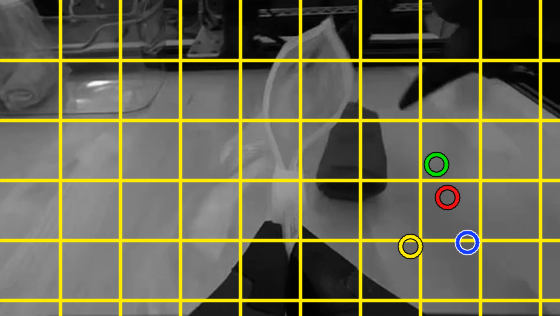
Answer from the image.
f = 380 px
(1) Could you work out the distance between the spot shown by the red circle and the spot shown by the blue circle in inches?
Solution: 2.0 inches
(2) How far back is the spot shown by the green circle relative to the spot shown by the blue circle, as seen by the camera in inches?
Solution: 3.4 inches
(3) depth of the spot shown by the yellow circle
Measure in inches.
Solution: 10.5 inches
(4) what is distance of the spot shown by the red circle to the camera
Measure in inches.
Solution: 12.4 inches
